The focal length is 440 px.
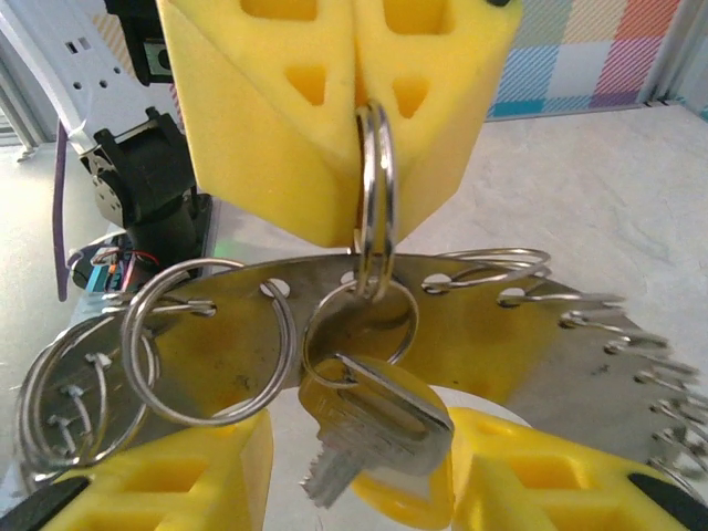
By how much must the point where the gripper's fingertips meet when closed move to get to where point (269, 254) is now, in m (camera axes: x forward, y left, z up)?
(0.370, 0.086, 0.048)

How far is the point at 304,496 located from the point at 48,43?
1.196 ft

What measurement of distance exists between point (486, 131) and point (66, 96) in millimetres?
525

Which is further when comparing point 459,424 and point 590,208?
point 590,208

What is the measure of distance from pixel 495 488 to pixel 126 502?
1.99 inches

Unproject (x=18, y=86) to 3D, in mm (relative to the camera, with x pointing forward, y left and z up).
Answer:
(597, 458, 250)

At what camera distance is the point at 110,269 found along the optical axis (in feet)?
1.456

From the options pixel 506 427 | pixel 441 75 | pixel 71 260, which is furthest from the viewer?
pixel 71 260

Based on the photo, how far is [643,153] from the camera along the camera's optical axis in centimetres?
58.0

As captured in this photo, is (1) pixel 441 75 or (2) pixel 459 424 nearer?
(1) pixel 441 75

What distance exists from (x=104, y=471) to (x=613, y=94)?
91.3 cm

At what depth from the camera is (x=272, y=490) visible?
0.297 metres

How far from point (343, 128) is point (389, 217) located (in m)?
0.012

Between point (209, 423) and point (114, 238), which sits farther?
point (114, 238)

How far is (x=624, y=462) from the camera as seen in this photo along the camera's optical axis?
6.5 centimetres

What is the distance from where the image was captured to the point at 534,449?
7.0 centimetres

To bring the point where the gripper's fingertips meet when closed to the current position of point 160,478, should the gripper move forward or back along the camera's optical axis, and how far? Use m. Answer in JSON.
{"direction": "back", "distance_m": 0.021}

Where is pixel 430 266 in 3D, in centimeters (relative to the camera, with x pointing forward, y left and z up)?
(11.5, -2.2, 0.0)

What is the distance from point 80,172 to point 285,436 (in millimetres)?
499

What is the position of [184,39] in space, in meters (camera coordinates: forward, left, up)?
(0.054, 0.021, 0.028)

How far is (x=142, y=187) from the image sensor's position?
35.7 centimetres

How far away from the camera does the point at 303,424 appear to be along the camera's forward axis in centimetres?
33.0

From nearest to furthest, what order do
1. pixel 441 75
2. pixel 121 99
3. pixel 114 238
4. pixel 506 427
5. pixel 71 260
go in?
pixel 441 75, pixel 506 427, pixel 121 99, pixel 71 260, pixel 114 238

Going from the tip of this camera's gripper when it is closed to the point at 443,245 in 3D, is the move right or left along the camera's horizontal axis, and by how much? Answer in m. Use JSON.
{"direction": "right", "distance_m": 0.099}

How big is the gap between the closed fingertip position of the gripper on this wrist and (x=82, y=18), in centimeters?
37.6

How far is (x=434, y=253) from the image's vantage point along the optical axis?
0.457 m

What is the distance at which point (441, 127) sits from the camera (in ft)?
0.178
